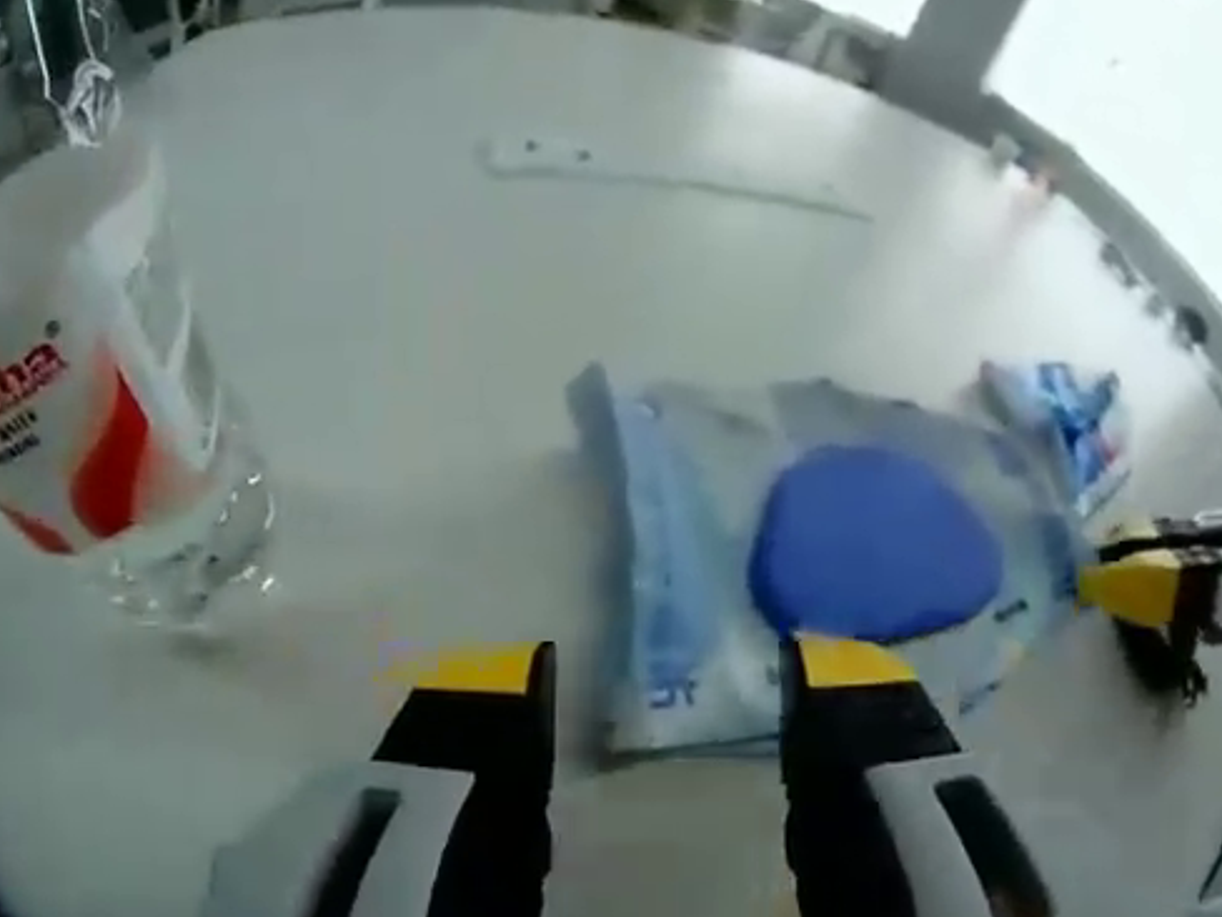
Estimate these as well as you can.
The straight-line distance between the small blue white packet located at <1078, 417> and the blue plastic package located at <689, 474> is 25.3 centimetres.
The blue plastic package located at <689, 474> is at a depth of 15.5 centimetres.
